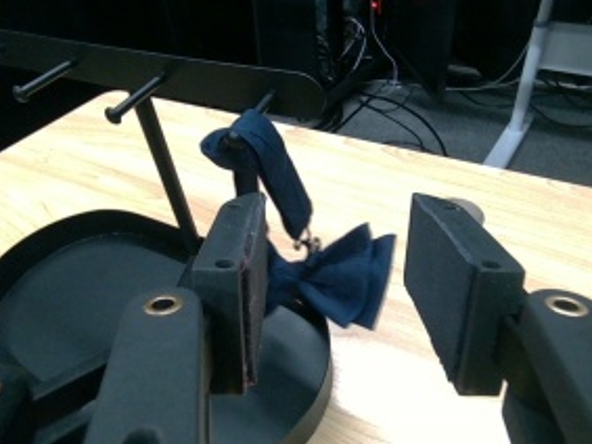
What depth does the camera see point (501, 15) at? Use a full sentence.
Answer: The camera sees point (501, 15) at a depth of 1.67 meters.
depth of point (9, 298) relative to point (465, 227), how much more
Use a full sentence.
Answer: Along the depth axis, point (9, 298) lies beyond point (465, 227) by 0.30 meters.
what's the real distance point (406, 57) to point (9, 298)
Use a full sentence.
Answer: The straight-line distance between point (406, 57) and point (9, 298) is 1.72 meters.
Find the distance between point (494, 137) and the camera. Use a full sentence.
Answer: Measured from the camera, point (494, 137) is 1.58 meters away.
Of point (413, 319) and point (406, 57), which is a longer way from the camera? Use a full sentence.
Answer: Between point (413, 319) and point (406, 57), the object deeper in the scene is point (406, 57).
